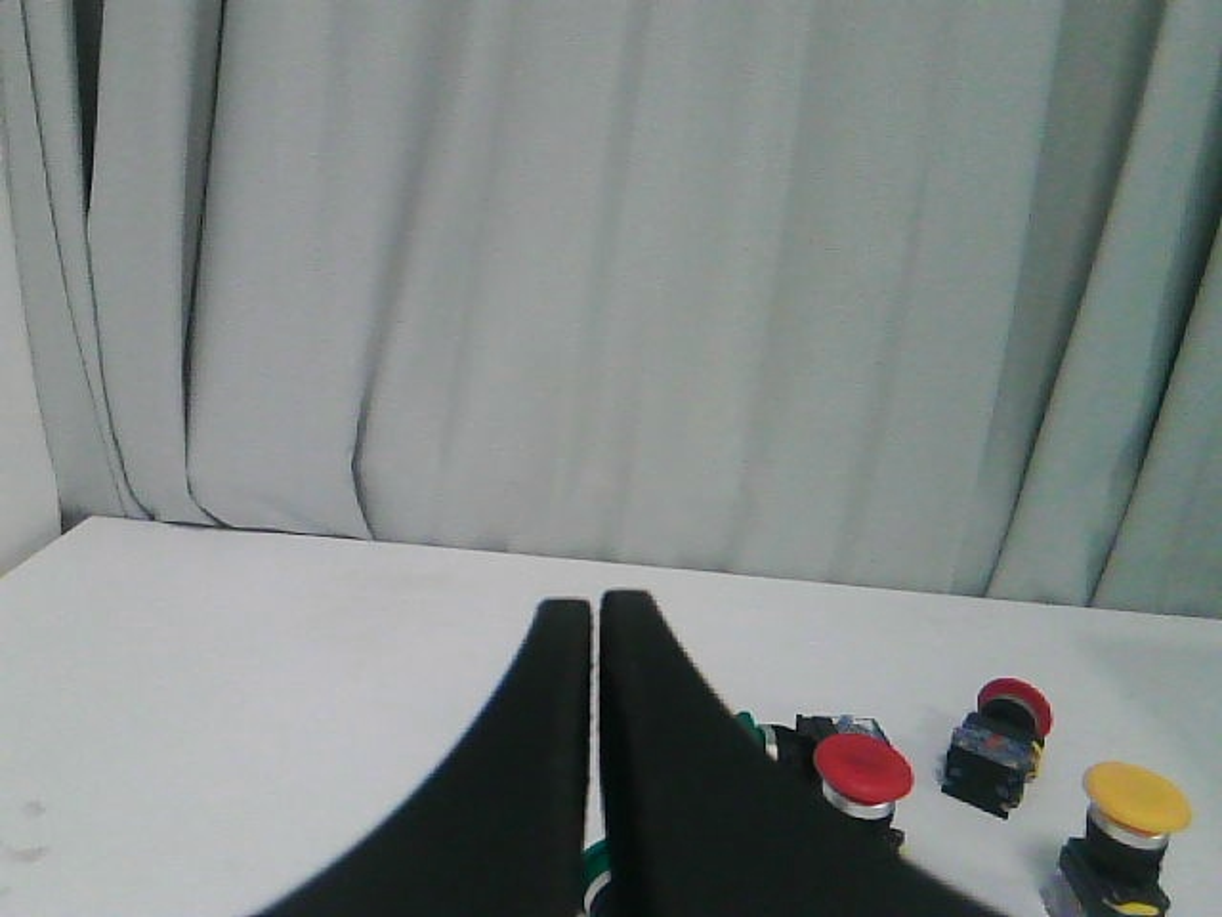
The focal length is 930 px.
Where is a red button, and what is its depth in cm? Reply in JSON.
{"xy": [860, 765], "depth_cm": 37.3}
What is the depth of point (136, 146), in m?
0.57
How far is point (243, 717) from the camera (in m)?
0.50
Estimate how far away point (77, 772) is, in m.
0.45
